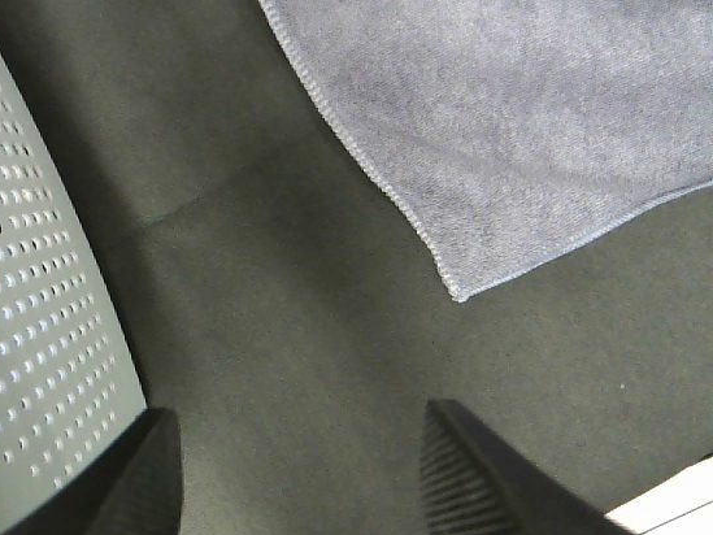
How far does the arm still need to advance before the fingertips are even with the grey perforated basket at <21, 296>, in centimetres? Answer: 12
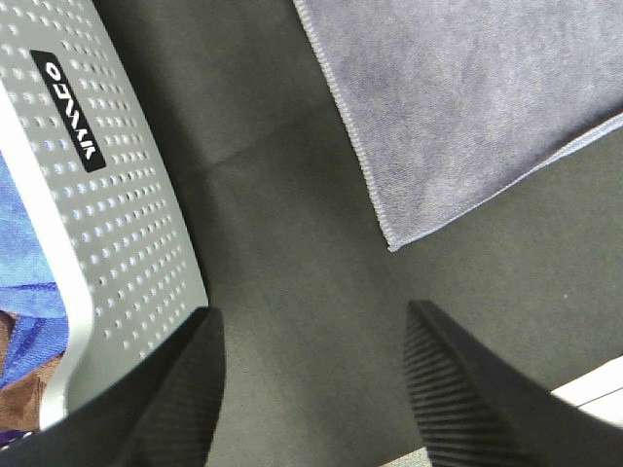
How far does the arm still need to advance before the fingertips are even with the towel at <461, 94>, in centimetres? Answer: 21
